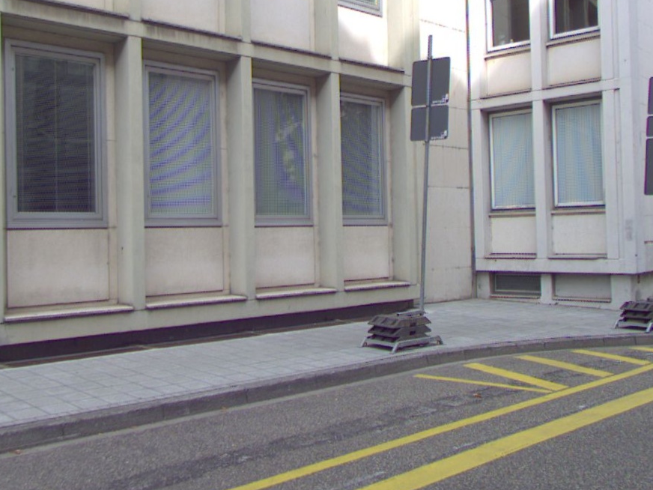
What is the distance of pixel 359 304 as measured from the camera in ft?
42.6

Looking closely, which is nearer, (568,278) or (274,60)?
(274,60)

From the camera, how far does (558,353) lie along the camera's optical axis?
33.4 ft

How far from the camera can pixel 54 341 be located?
882 cm

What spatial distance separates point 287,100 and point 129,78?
3684mm

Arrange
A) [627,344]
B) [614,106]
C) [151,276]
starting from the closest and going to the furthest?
[151,276] → [627,344] → [614,106]

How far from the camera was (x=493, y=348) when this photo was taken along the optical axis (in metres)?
10.4

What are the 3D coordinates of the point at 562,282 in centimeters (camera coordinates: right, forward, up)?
(451, 1530, -69)

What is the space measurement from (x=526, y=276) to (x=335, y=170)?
550 cm

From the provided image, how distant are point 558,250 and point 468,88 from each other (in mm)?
3644

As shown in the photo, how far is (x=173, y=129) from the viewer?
1034cm

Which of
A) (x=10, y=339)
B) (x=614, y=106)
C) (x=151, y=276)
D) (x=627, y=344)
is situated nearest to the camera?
(x=10, y=339)

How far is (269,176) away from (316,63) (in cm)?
191

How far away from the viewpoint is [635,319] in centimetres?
1205

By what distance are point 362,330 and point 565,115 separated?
6972mm

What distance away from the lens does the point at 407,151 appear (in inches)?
541

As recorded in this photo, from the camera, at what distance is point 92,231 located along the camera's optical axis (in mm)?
9367

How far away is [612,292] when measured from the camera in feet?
48.6

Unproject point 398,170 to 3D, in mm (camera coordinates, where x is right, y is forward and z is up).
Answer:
(1265, 13865, 1319)

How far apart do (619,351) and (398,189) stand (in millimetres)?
4932

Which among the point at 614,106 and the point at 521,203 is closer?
the point at 614,106

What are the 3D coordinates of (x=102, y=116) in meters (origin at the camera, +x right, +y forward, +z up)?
(-2.94, 9.42, 1.62)

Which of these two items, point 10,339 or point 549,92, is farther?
point 549,92
